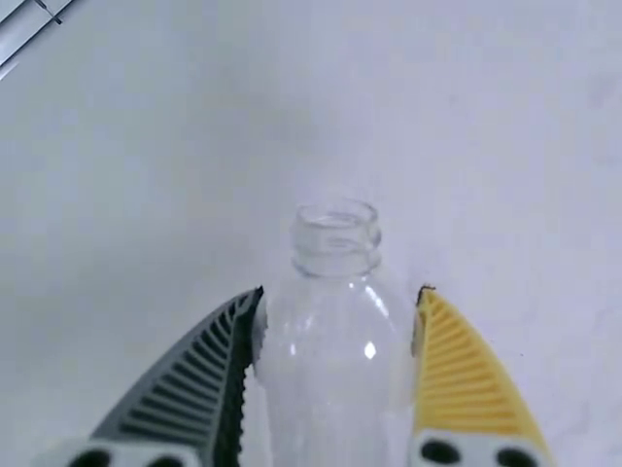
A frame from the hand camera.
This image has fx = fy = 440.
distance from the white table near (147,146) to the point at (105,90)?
~4.7 cm

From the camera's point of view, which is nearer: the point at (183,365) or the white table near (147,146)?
the point at (183,365)

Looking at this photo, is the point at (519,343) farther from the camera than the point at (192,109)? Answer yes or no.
no

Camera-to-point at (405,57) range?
~27.4 cm

